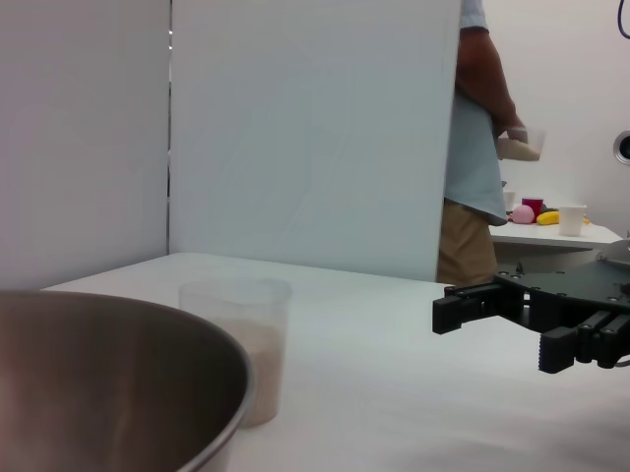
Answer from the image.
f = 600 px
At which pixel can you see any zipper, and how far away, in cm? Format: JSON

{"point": null, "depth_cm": null}

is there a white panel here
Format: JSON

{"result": true}

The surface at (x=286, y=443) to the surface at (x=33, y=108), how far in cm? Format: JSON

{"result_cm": 45.6}

